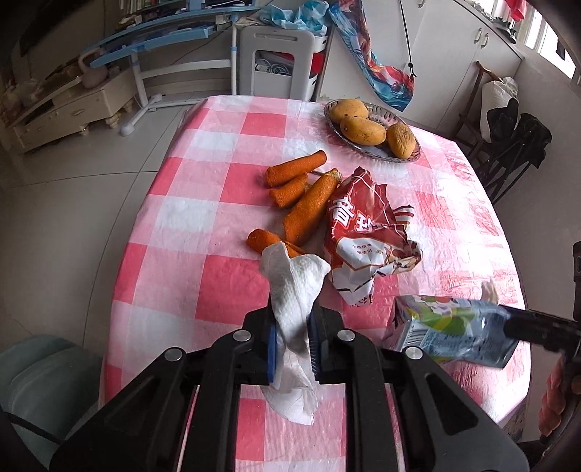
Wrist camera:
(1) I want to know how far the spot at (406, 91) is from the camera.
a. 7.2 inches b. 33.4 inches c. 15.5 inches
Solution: b
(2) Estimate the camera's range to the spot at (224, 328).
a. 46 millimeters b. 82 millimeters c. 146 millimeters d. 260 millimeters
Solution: c
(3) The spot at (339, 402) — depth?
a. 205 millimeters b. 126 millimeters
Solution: b
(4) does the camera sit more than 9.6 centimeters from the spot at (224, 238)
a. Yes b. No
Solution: a
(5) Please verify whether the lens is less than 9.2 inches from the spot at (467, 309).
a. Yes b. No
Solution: a
